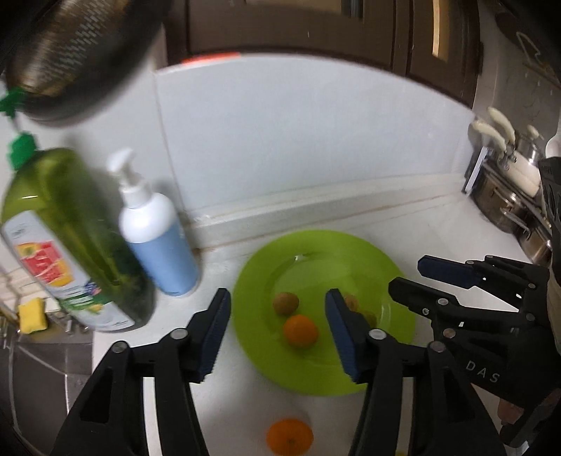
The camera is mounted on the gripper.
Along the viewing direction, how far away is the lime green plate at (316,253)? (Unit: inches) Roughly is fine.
around 12 inches

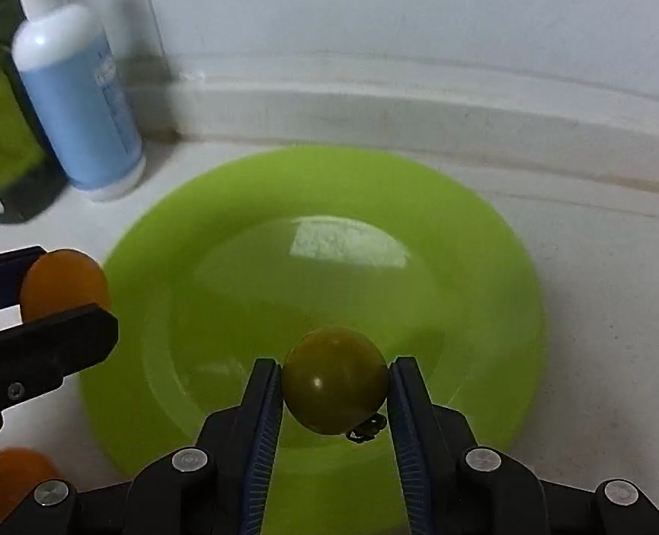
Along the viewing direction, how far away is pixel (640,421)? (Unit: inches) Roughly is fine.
around 7 inches

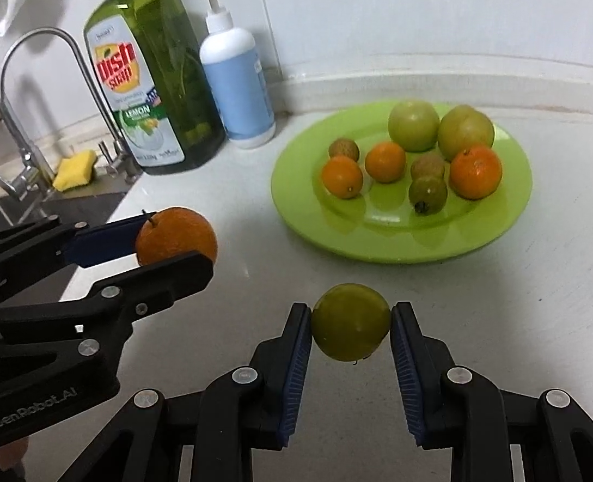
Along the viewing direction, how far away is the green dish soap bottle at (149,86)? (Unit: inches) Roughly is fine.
around 12 inches

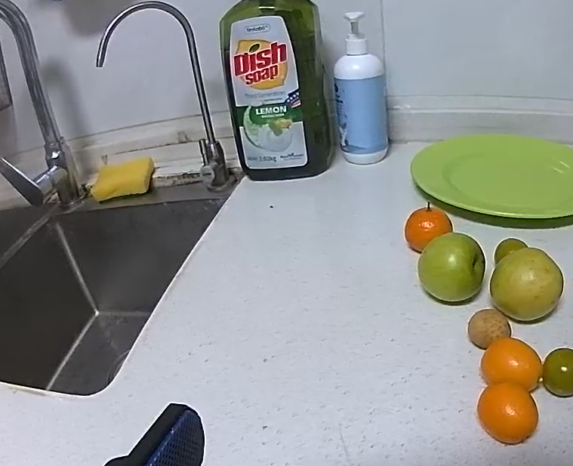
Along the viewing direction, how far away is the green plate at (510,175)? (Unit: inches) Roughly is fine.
around 19 inches

